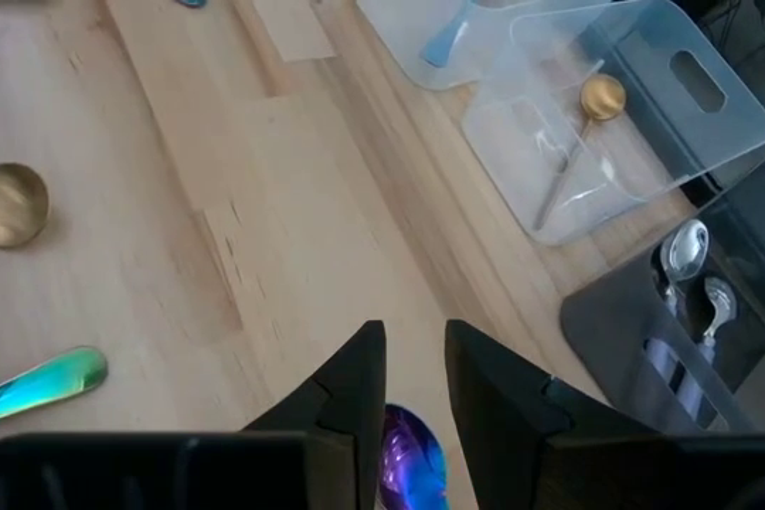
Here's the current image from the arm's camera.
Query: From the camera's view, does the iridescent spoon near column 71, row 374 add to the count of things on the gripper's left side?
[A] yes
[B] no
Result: A
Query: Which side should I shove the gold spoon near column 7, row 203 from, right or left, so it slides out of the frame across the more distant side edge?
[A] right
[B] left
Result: B
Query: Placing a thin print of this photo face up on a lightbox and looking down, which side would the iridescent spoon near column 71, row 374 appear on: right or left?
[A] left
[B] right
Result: A
